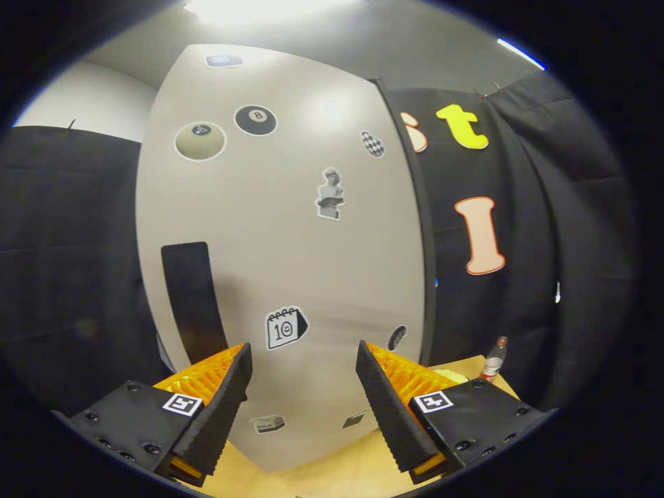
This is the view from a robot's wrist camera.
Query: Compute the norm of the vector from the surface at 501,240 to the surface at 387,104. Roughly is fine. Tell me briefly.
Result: They're about 72 centimeters apart.
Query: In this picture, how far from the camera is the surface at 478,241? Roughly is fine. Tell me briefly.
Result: I'd say 74 centimeters.
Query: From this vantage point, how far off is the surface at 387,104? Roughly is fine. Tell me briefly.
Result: It's roughly 34 centimeters from the lens.
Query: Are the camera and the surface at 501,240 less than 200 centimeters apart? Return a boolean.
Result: True
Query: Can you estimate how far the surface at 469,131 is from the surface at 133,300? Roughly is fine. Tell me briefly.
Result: It's about 162 centimeters.
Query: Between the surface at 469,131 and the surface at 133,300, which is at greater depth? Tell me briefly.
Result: Probably the surface at 469,131.
